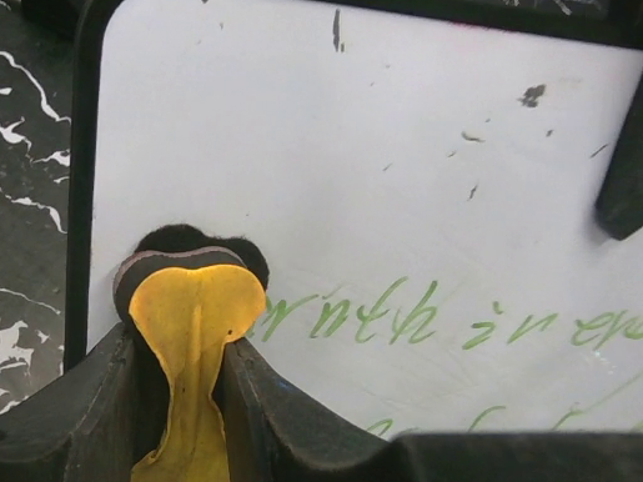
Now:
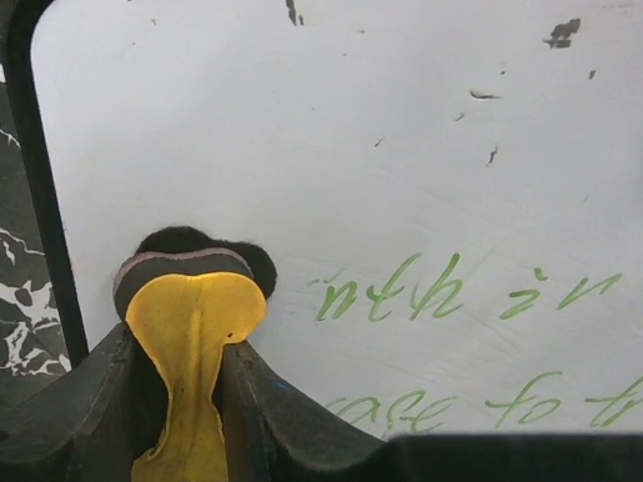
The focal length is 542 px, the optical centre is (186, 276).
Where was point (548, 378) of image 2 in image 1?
[503, 414]
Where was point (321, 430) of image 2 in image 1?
on the gripper
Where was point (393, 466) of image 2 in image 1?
on the gripper
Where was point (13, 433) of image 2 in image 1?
on the gripper
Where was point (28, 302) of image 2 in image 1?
out of view
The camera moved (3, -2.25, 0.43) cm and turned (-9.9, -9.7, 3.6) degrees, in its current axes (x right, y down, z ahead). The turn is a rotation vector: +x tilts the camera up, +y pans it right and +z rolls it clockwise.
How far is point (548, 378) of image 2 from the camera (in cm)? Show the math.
In image 1: (503, 414)
Lens distortion: small
Corrected for the turn = (503, 414) rotated by (9.9, 9.7, -3.6) degrees = (636, 303)
Parallax in x = 636 - 548 = 88 px
Pixels from centre = 636 - 186 = 450 px
Depth = (focal length * move right - pixels from centre * move ahead) / parallax = (542 * 3 - 450 * 0.43) / 88 = (1626 - 193.5) / 88 = 1432.5 / 88 = 16.3 cm
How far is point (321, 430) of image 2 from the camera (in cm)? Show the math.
In image 1: it moves with the camera, so can't triangulate
Estimated depth: about 7.8 cm
